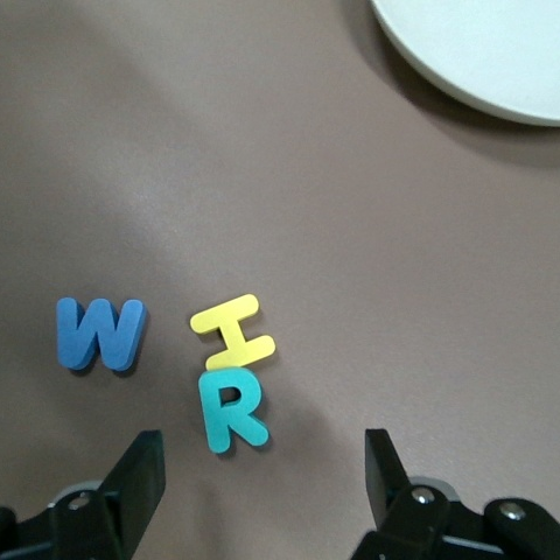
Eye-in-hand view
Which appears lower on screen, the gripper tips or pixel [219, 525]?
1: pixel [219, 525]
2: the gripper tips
1
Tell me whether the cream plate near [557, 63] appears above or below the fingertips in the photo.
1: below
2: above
2
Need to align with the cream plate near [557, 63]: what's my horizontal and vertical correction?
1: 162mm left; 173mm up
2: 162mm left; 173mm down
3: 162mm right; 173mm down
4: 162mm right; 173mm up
4
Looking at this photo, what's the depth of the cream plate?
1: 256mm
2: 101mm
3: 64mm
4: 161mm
1
